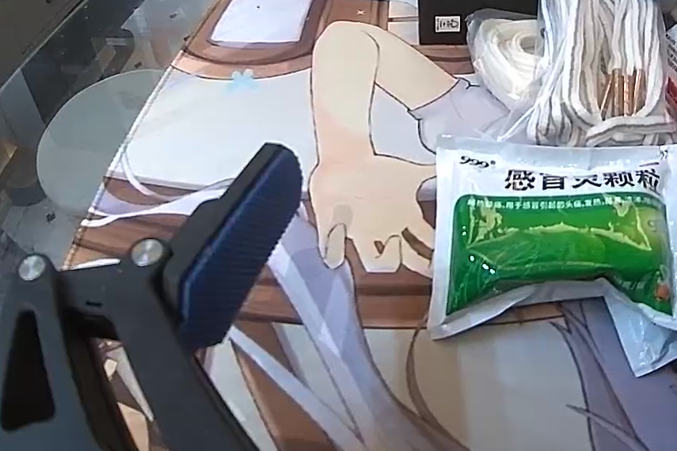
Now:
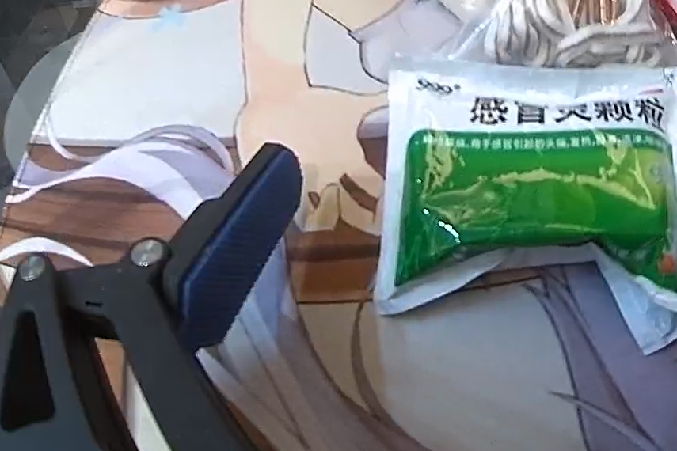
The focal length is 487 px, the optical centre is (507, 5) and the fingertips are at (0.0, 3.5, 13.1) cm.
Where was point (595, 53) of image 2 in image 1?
[617, 140]
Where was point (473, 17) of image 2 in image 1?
[518, 106]
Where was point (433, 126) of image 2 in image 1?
[476, 192]
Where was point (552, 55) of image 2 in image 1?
[581, 141]
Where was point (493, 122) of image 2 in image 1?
[523, 188]
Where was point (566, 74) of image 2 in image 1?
[582, 151]
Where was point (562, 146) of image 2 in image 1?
[578, 206]
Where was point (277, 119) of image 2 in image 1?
[346, 179]
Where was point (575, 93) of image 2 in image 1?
[588, 166]
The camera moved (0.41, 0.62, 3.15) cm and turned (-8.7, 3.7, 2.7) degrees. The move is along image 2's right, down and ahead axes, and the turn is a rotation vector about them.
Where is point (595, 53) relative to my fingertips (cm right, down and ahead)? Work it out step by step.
In image 1: (617, 140)
Lens distortion: small
With the camera's turn undone = (617, 140) rotated by (8.7, -3.7, -2.7) degrees = (586, 58)
Disparity in x = 586 - 595 = -9 px, too small to triangulate
Depth ≈ 13.9 cm
Right of the camera = (x - centre x) × depth / focal length = (595 - 507) × 13.9 / 487 = 2.5 cm
Down from the camera = (y - centre y) × depth / focal length = (53 - 5) × 13.9 / 487 = 1.4 cm
From the fingertips = (right, down, depth) - fingertips = (2.5, 1.4, 13.9) - (0.0, 3.5, 13.1) = (2.5, -2.1, 0.8) cm
Between the fingers? no
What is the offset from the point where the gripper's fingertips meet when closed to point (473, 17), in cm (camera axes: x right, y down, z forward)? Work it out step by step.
In image 1: (518, 106)
Lens distortion: small
With the camera's turn undone = (518, 106) rotated by (8.7, -3.7, -2.7) degrees = (490, 31)
Disparity in x = 490 - 473 = 17 px
Pixels from centre = 490 - 507 = -17 px
Depth = (focal length × move right - pixels from centre × move ahead) / disparity = (487 × 0.41 - (-17) × 3.15) / 17 = (199.67 - (-53.55)) / 17 = 253.22 / 17 = 14.9 cm
Right of the camera = (x - centre x) × depth / focal length = (473 - 507) × 14.9 / 487 = -1.0 cm
Down from the camera = (y - centre y) × depth / focal length = (17 - 5) × 14.9 / 487 = 0.4 cm
From the fingertips = (right, down, depth) - fingertips = (-1.0, 0.4, 14.9) - (0.0, 3.5, 13.1) = (-1.0, -3.1, 1.8) cm
Between the fingers? no
